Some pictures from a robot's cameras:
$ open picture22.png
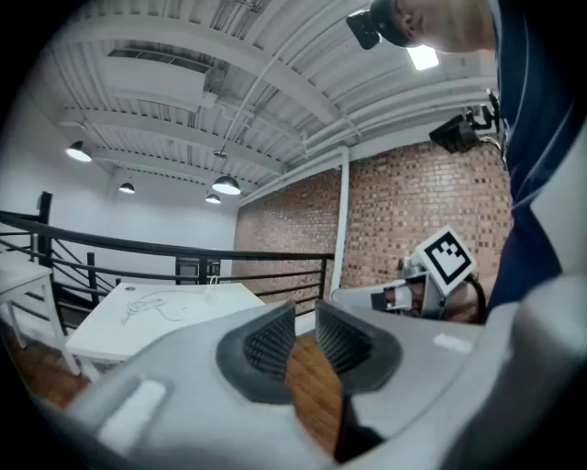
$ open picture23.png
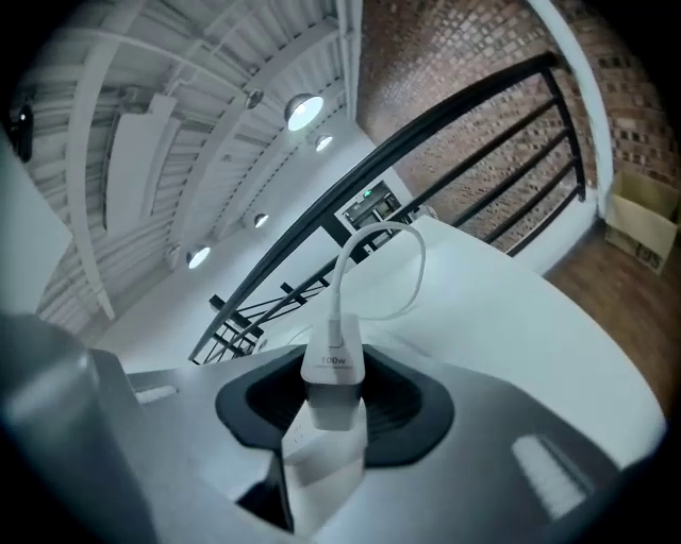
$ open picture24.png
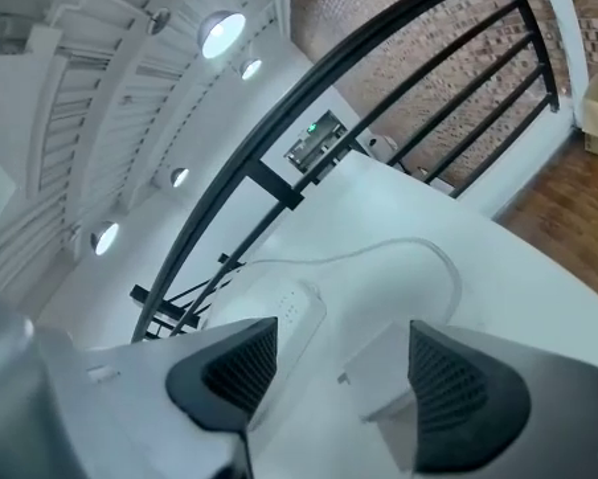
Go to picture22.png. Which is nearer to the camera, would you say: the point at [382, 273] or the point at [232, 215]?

the point at [382, 273]

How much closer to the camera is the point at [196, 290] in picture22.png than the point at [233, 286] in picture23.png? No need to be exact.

335 centimeters

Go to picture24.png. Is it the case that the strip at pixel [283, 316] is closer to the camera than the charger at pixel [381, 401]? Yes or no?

no

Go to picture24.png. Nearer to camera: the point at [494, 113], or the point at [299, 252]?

the point at [299, 252]

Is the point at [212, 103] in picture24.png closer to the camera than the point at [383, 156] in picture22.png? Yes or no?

no

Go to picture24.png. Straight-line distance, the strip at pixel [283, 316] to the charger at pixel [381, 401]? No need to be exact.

about 17 centimeters

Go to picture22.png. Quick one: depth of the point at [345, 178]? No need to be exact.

about 168 centimeters

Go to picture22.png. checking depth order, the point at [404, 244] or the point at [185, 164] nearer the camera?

the point at [404, 244]

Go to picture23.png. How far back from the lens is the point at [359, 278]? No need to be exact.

about 41 centimeters

